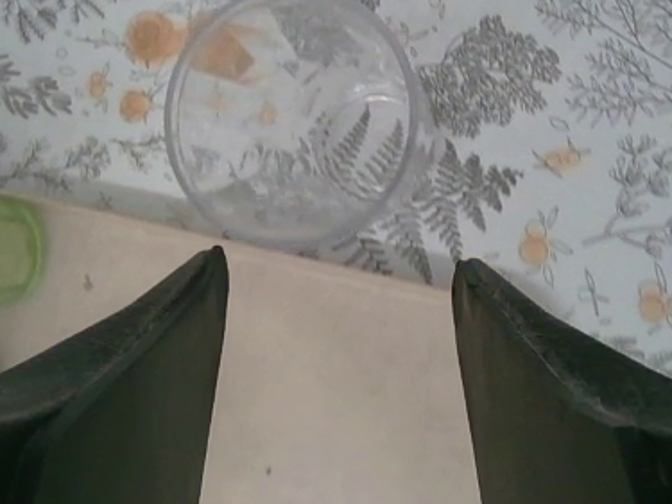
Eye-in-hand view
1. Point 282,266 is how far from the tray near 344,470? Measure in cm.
10.6 cm
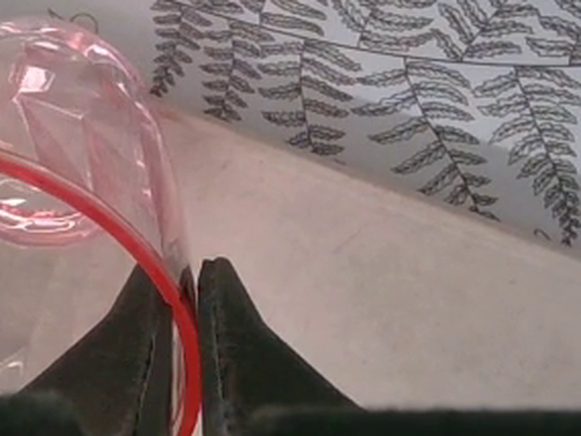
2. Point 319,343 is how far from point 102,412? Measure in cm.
15.0 cm
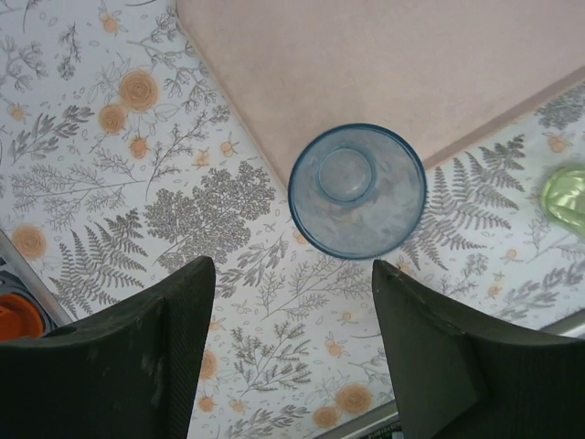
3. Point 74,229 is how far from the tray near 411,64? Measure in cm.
38.9 cm
